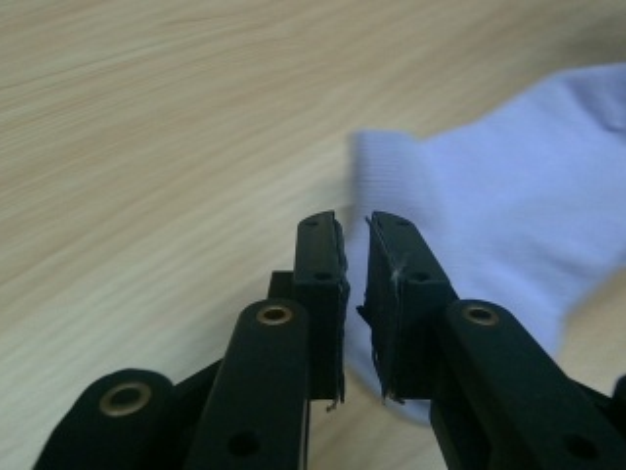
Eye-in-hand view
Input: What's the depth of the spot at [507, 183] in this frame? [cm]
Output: 17.7 cm.
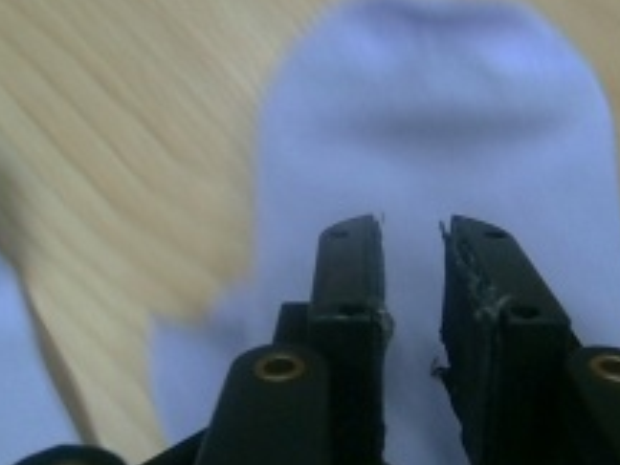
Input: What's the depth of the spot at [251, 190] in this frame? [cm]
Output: 14.9 cm.
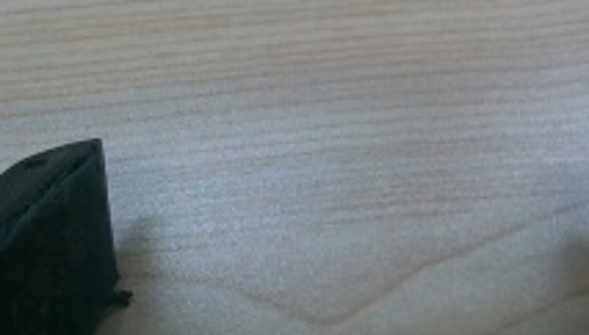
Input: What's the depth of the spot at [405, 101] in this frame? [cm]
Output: 11.2 cm.
